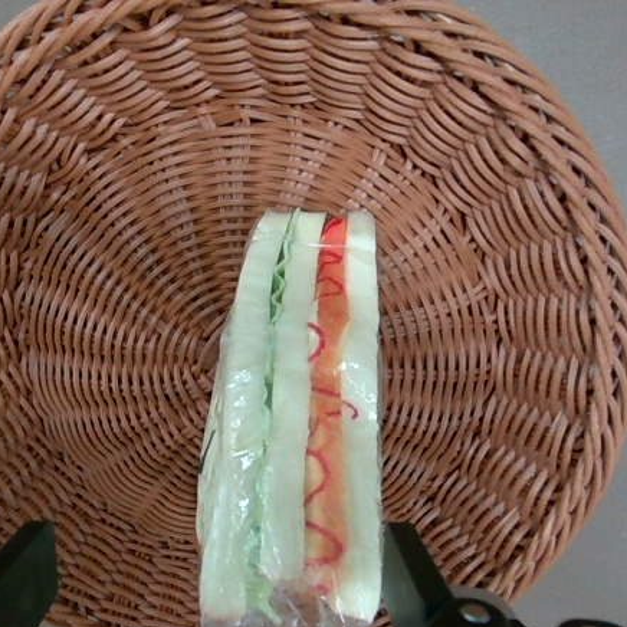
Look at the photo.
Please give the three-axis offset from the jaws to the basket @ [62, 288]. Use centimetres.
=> 7.9 cm left, 6.6 cm up and 10.0 cm forward
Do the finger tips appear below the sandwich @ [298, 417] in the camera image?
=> yes
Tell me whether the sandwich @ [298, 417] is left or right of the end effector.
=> right
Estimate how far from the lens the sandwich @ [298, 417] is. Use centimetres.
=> 16.4 cm
